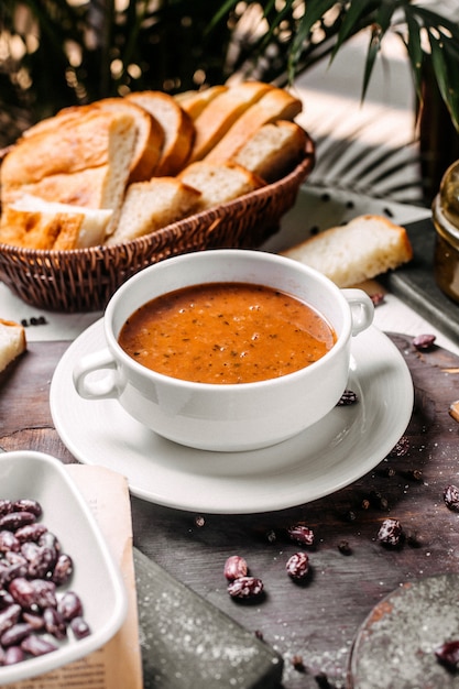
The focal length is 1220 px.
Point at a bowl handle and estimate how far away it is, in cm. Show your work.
Pixel: (97, 381)
Opposite edges: (94, 352), (100, 398)
Size in the image = √((100 − 94)² + (398 − 352)²) = 46 px
True size ≈ 2.2 cm
Depth = focal length × true size ÷ size in the image = 1220 × 2.2 ÷ 46 = 58.3 cm
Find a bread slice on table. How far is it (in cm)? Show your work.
Pixel: (356, 250)
Opposite edges: (283, 254), (410, 242)
Size in the image = √((410 − 283)² + (254 − 242)²) = 128 px
True size ≈ 7.9 cm
Depth = focal length × true size ÷ size in the image = 1220 × 7.9 ÷ 128 = 75.3 cm
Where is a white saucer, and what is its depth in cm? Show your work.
Pixel: (248, 469)
Opposite edges: (66, 446), (403, 433)
Size in the image = √((403 − 66)² + (446 − 433)²) = 337 px
True size ≈ 16.0 cm
Depth = focal length × true size ÷ size in the image = 1220 × 16.0 ÷ 337 = 57.9 cm
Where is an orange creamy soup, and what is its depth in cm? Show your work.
Pixel: (227, 334)
Opposite edges: (121, 334), (332, 334)
Size in the image = 332 − 121 = 211 px
True size ≈ 10.3 cm
Depth = focal length × true size ÷ size in the image = 1220 × 10.3 ÷ 211 = 59.6 cm
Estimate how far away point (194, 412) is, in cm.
55.2
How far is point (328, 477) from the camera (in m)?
0.560
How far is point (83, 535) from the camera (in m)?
0.504
